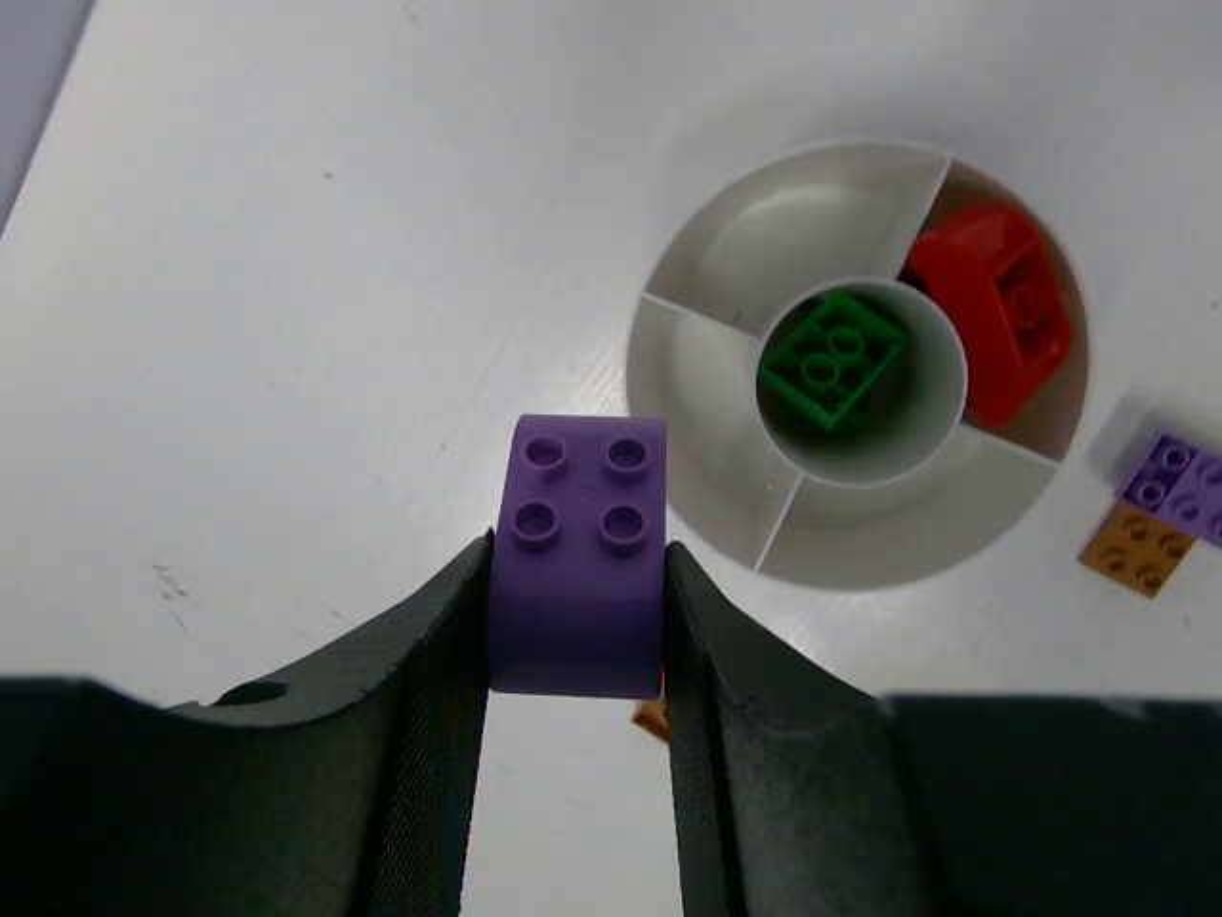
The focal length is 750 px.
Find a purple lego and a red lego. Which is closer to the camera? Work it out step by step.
Purple lego: at (577, 501), depth ≈ 14.2 cm
Red lego: at (990, 306), depth ≈ 21.2 cm
Comparison: 14.2 < 21.2
Closer: purple lego
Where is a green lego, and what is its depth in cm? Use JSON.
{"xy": [833, 360], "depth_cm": 26.0}
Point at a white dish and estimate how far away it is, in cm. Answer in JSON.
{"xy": [711, 383], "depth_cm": 32.3}
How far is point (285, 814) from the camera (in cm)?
5.6
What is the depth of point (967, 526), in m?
0.263
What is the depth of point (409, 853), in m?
0.083
